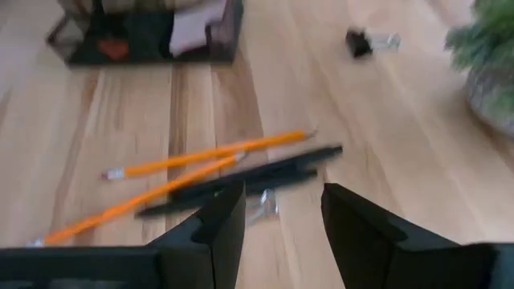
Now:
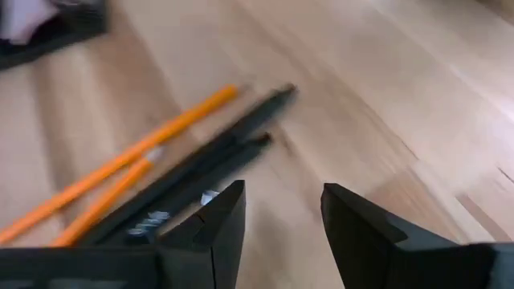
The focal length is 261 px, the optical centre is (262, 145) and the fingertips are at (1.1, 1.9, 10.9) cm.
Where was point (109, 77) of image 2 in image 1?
[223, 97]
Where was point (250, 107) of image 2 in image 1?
[310, 149]
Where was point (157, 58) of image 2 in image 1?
[258, 95]
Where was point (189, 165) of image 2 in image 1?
[260, 172]
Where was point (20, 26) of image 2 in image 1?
[176, 44]
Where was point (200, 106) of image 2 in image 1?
[276, 137]
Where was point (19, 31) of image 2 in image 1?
[175, 46]
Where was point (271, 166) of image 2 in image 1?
[310, 192]
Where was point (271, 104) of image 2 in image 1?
[324, 152]
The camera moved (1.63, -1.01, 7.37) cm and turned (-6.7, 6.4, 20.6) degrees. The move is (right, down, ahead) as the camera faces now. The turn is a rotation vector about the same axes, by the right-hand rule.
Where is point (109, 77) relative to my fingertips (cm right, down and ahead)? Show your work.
Match in image 1: (223, 97)
Lens distortion: small
Without the rotation = (223, 97) rotated by (6.7, -6.4, -20.6) degrees = (171, 87)
Shift in x = 171 - 109 = 62 px
Pixels from centre = 171 - 262 = -91 px
Depth = (focal length * move right - pixels from centre * move ahead) / shift = (261 * 1.63 - (-91) * 7.37) / 62 = (425.43 - (-670.67)) / 62 = 1096.1 / 62 = 17.7 cm
Right of the camera = (x - centre x) * depth / focal length = (109 - 262) * 17.7 / 261 = -10.4 cm
Down from the camera = (y - centre y) * depth / focal length = (77 - 145) * 17.7 / 261 = -4.6 cm
Offset = (right, down, depth) - fingertips = (-10.4, -4.6, 17.7) - (1.1, 1.9, 10.9) = (-11.5, -6.5, 6.8) cm
Would closing now pinch that exact spot? no
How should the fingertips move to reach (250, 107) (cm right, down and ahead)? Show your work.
Match in image 1: (310, 149)
Lens distortion: small
Without the rotation = (310, 149) rotated by (6.7, -6.4, -20.6) degrees = (274, 107)
Shift in x = 274 - 250 = 24 px
Pixels from centre = 274 - 262 = 12 px
Depth = (focal length * move right - pixels from centre * move ahead) / shift = (261 * 1.63 - 12 * 7.37) / 24 = (425.43 - 88.44) / 24 = 336.99 / 24 = 14.0 cm
Right of the camera = (x - centre x) * depth / focal length = (250 - 262) * 14.0 / 261 = -0.6 cm
Down from the camera = (y - centre y) * depth / focal length = (107 - 145) * 14.0 / 261 = -2.0 cm
Offset = (right, down, depth) - fingertips = (-0.6, -2.0, 14.0) - (1.1, 1.9, 10.9) = (-1.7, -3.9, 3.1) cm
Would closing now pinch that exact spot? no
